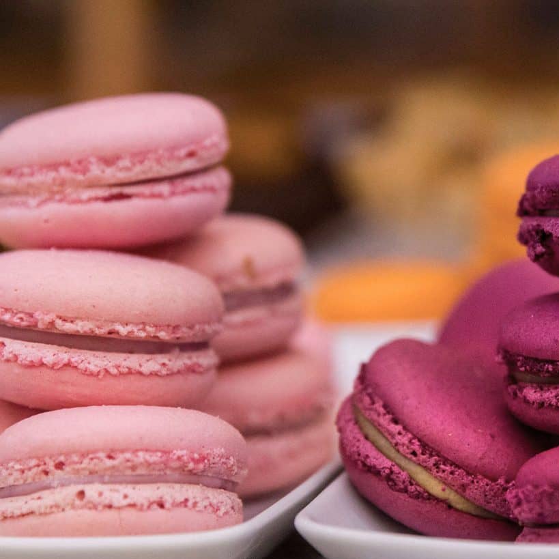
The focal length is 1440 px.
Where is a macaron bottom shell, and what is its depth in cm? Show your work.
Position in the image: (407, 492)
Endpoints: (340, 446), (512, 539)
Size in the image = √((512 - 340)² + (539 - 446)²) = 196 px
True size ≈ 3.4 cm
Depth = focal length × true size / size in the image = 1440 × 3.4 / 196 = 25.0 cm
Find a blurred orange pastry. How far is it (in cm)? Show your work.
Position in the image: (388, 291)
Endpoints: (313, 299), (464, 284)
Size in the image = √((464 - 313)² + (299 - 284)²) = 152 px
True size ≈ 5.1 cm
Depth = focal length × true size / size in the image = 1440 × 5.1 / 152 = 48.3 cm
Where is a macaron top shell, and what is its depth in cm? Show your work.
Position in the image: (448, 407)
Endpoints: (376, 352), (523, 463)
Size in the image = √((523 - 376)² + (463 - 352)²) = 184 px
True size ≈ 3.2 cm
Depth = focal length × true size / size in the image = 1440 × 3.2 / 184 = 25.0 cm
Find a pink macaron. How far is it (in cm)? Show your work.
Position in the image: (248, 280)
Endpoints: (220, 218), (279, 349)
Size in the image = √((279 - 220)² + (349 - 218)²) = 144 px
True size ≈ 3.0 cm
Depth = focal length × true size / size in the image = 1440 × 3.0 / 144 = 30.0 cm
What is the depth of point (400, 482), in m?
0.25
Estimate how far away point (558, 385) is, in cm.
23.8
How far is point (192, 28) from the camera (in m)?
0.63
